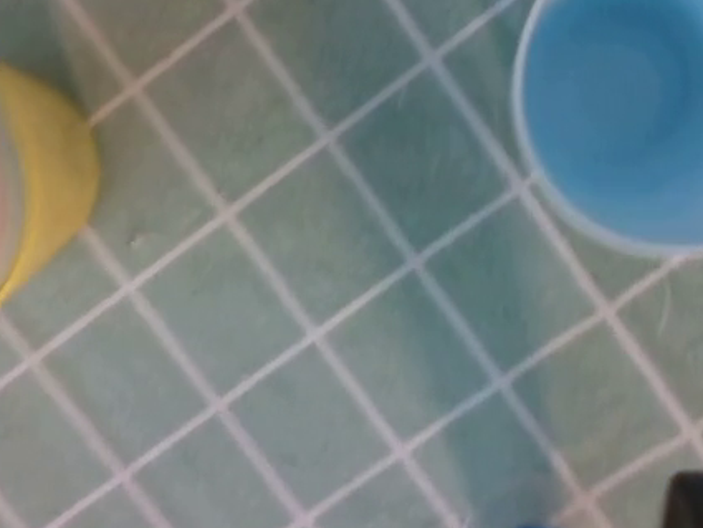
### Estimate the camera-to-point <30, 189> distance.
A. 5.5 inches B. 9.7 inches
B.

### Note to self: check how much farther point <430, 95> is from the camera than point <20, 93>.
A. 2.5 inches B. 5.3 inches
A.

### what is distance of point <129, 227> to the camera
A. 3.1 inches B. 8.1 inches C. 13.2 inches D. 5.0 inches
C.

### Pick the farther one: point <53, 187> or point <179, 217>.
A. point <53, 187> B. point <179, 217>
B.

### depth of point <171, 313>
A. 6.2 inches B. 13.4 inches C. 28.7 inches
B.

